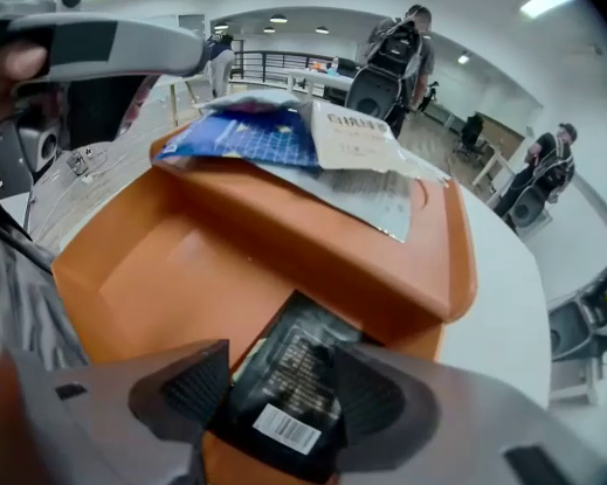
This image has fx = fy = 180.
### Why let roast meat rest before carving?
Resting helps the meat keep its juices when it is cut.

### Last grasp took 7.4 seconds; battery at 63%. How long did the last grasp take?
7.4 seconds

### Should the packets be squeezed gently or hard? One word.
Gently

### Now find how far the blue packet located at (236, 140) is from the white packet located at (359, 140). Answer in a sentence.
I'd say 7 cm.

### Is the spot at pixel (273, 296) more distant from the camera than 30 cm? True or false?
False

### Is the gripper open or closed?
The gripper is open, with its jaws apart.

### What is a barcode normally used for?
Identifying a product when scanned

